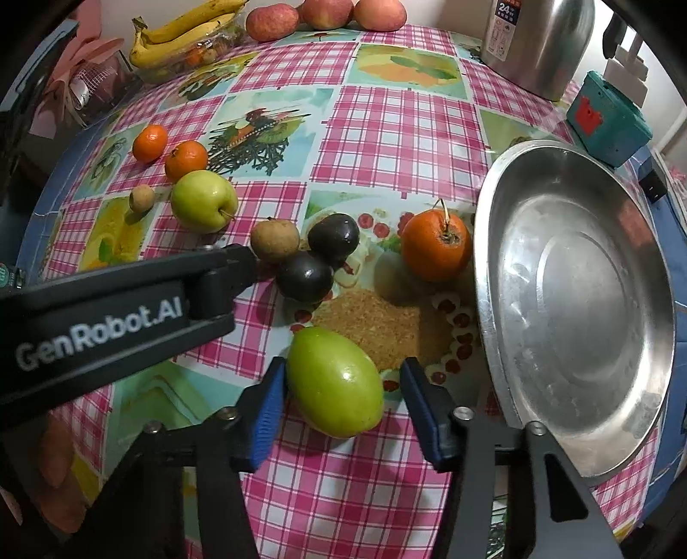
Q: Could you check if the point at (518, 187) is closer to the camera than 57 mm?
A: No.
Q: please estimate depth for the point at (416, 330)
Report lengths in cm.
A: 13.3 cm.
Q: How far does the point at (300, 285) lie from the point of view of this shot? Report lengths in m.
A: 0.123 m.
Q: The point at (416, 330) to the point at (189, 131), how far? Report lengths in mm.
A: 270 mm.
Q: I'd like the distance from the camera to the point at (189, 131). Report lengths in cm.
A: 19.2 cm.
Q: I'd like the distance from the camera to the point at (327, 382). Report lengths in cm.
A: 9.8 cm.
